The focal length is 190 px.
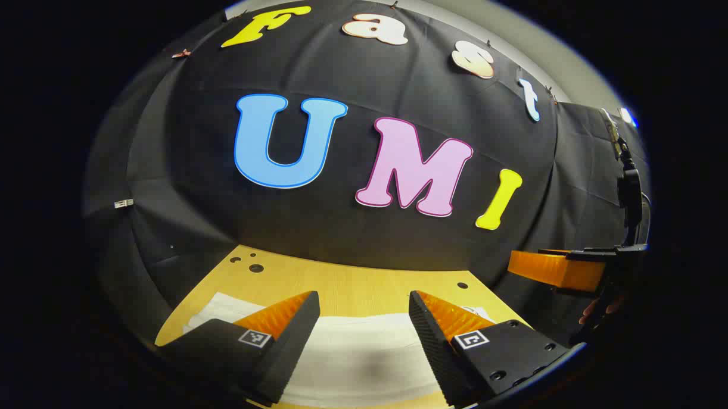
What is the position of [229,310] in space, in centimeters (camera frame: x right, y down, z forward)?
(-36.6, 32.1, 33.8)

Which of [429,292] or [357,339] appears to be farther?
[429,292]

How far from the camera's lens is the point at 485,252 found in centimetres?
74.0

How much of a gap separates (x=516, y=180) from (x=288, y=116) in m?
0.878

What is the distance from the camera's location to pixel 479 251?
73.4 cm

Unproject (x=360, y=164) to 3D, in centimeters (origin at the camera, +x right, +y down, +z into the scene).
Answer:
(-1.0, -13.3, 54.1)

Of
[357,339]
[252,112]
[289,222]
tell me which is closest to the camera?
[357,339]

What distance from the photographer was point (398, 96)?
1.524 ft

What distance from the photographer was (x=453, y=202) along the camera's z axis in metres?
0.621

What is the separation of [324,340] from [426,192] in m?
0.573

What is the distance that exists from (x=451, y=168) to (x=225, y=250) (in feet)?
3.114

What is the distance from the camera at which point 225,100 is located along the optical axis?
393mm

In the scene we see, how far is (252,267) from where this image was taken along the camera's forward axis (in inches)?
22.85

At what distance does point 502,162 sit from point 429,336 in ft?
2.436

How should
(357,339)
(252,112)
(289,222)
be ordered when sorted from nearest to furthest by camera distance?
1. (357,339)
2. (252,112)
3. (289,222)

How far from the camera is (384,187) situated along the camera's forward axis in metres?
0.573

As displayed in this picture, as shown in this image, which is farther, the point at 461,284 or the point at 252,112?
the point at 461,284

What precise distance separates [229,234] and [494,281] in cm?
131.9

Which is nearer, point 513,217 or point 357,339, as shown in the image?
point 357,339

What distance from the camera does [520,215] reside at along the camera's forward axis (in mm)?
667

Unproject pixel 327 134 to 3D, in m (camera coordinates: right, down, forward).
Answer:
(-0.102, -0.222, 0.491)

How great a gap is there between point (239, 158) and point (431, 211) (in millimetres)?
657

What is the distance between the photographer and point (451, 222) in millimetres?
655
